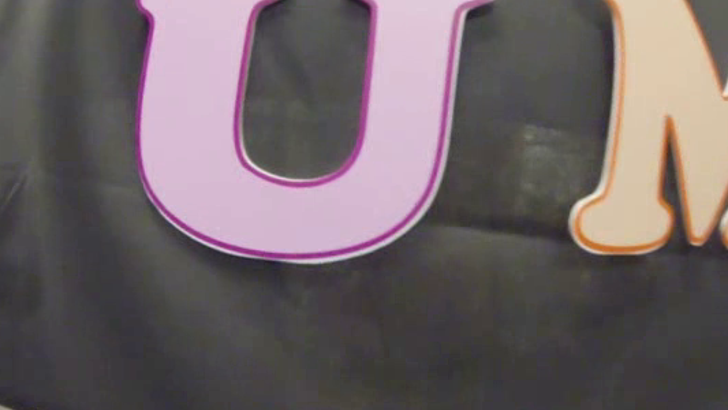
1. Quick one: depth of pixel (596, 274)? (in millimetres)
about 340 millimetres
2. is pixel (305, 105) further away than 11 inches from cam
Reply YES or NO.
YES
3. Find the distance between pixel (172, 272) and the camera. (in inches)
about 14.7 inches
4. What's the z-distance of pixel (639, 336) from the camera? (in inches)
about 13.6 inches
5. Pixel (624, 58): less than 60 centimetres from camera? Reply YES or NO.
YES
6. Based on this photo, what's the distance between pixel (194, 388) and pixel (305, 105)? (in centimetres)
about 31.6 centimetres
